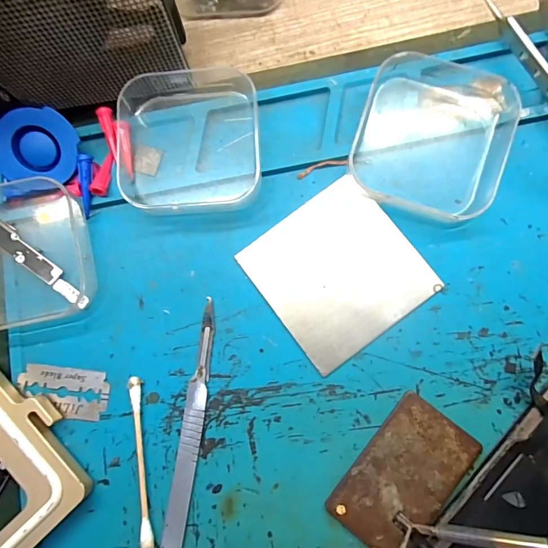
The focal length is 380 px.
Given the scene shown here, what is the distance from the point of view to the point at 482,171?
0.170m

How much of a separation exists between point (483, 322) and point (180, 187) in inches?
5.85

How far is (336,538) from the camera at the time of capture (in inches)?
6.15

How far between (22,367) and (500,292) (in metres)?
0.219

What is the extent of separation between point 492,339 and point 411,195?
2.84 inches

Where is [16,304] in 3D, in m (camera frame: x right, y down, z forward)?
(-0.121, 0.014, 0.177)

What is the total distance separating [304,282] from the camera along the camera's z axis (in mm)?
171

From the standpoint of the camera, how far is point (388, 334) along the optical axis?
0.545 feet

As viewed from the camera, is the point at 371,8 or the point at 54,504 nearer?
the point at 54,504

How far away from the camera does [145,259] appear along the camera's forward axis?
0.177 m

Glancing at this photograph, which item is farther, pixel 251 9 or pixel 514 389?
pixel 251 9

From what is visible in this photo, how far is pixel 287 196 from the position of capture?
0.178 m

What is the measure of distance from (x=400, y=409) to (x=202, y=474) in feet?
0.295

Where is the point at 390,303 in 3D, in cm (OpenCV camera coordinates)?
(5.2, 1.3, 16.7)

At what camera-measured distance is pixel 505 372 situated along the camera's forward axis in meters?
0.161

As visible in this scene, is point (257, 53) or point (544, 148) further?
point (257, 53)

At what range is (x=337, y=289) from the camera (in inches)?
6.66

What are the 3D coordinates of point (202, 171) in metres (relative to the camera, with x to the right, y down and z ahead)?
(-0.033, -0.048, 0.177)

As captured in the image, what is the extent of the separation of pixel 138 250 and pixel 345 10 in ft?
0.526

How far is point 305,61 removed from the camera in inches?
7.51

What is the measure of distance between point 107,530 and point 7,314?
10.7 cm
